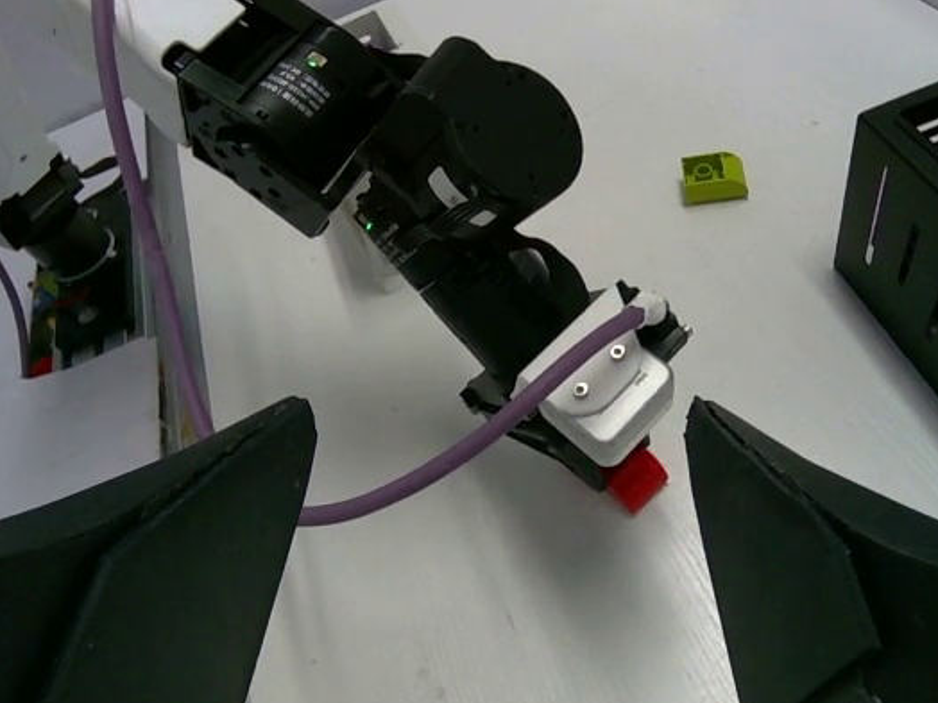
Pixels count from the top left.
In the camera image, does the lime green lego at [713, 176] fail to be on the gripper's left?
yes
From the viewpoint of someone looking back toward the camera, is the lime green lego at [713, 176] on their left or right?
left
